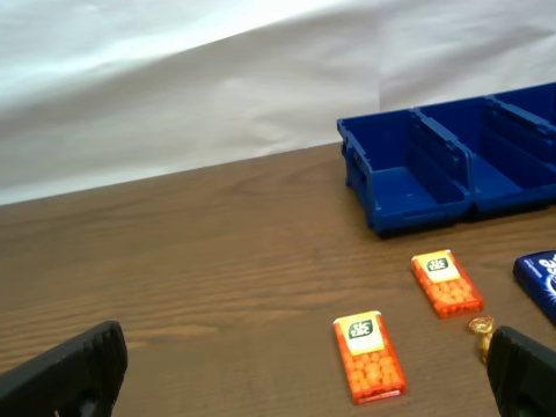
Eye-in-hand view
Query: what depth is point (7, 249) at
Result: 49.8 cm
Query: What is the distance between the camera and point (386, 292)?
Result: 32.5 cm
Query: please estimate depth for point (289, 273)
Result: 36.7 cm
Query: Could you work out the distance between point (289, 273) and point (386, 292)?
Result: 9.5 cm
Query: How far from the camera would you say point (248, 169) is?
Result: 58.5 cm
